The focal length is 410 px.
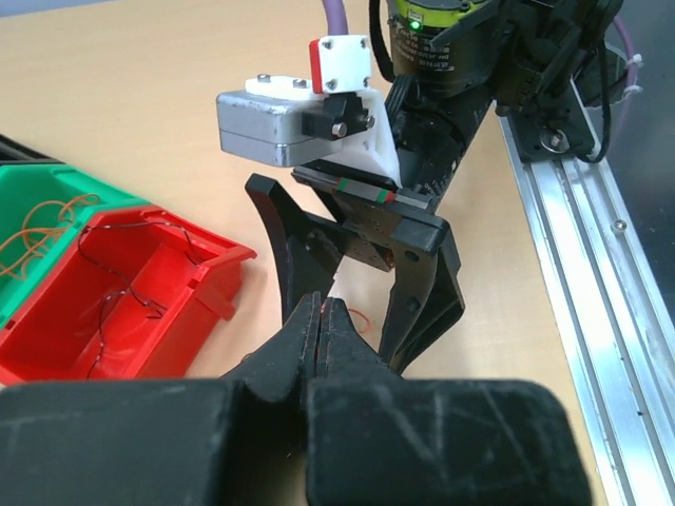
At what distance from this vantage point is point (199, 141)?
1.506 ft

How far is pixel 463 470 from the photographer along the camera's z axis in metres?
0.030

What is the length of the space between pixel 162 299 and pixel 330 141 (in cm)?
27.7

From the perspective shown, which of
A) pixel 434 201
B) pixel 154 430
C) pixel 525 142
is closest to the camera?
pixel 154 430

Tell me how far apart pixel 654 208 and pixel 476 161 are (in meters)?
0.163

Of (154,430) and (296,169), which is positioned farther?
(296,169)

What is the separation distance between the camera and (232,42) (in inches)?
20.49

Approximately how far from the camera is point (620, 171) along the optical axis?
0.387 metres

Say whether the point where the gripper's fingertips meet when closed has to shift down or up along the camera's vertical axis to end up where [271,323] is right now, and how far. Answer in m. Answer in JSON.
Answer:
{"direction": "down", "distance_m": 0.040}

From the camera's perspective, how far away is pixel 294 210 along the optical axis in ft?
0.781

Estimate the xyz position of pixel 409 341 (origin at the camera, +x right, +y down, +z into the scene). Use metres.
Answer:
(0.039, 0.047, 0.235)

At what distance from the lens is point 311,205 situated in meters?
0.408

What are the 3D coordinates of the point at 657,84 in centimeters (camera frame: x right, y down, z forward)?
(33.3, -18.3, 42.9)

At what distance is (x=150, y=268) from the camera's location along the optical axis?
1.292 ft

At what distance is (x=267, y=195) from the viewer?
22.1 centimetres

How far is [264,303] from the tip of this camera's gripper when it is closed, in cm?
23.3

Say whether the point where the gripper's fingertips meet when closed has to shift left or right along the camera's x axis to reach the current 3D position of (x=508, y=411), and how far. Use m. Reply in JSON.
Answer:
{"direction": "right", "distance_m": 0.019}

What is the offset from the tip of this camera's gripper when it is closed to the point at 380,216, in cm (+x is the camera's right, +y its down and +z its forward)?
(2.5, -3.6, 4.8)

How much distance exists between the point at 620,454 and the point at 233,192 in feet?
1.304

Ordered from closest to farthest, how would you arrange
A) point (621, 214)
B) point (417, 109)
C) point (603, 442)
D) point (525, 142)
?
point (417, 109) → point (603, 442) → point (621, 214) → point (525, 142)

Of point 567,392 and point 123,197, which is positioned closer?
point 567,392

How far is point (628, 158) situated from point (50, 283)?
1.705 ft

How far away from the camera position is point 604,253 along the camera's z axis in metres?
0.351

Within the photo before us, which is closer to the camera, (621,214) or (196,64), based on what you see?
(621,214)

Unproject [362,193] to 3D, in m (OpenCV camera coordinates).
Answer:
(0.010, -0.031, 0.197)

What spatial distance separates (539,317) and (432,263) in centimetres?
20.7
